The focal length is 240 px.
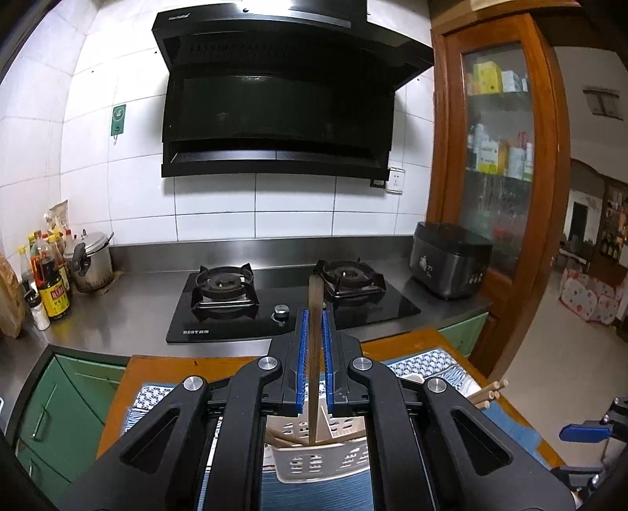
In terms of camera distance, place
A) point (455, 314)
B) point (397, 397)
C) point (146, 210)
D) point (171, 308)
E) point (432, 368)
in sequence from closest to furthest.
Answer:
point (397, 397) → point (432, 368) → point (171, 308) → point (455, 314) → point (146, 210)

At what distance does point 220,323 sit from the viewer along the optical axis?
60.0cm

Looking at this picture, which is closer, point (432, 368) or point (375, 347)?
point (432, 368)

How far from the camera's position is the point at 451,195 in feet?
3.372

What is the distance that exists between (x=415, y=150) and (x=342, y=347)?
1.178m

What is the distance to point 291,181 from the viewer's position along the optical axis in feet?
3.041

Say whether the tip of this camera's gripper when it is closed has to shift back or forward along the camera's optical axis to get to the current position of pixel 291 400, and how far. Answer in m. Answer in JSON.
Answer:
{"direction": "back", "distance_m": 0.064}

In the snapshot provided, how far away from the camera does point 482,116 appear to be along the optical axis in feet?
2.547

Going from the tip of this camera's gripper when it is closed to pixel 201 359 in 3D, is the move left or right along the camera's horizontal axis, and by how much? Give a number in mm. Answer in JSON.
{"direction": "left", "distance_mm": 252}

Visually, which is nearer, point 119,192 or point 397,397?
point 397,397

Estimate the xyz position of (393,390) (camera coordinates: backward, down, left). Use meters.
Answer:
(-0.064, 0.043, -0.024)

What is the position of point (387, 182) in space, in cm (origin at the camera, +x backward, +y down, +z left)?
(-104.1, -32.5, -32.5)

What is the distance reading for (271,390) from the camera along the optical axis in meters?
0.070

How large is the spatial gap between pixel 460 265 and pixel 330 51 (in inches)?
32.81

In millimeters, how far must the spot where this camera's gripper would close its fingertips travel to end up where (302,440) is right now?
152

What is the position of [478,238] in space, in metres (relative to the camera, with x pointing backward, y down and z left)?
(-0.782, -0.062, -0.622)

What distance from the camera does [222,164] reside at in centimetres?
77.4

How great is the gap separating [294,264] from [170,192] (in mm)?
598

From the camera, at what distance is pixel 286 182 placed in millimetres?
921

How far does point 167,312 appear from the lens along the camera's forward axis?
61.3 centimetres

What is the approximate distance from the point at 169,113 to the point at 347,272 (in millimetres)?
865

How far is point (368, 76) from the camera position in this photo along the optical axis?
71.9 cm

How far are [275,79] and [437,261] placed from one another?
0.865 m

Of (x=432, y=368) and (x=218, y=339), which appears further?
(x=218, y=339)

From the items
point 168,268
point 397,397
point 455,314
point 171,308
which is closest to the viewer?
point 397,397

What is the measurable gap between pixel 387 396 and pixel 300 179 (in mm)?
940

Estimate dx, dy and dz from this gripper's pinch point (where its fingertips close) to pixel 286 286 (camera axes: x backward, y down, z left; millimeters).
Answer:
(-709, 79, 104)
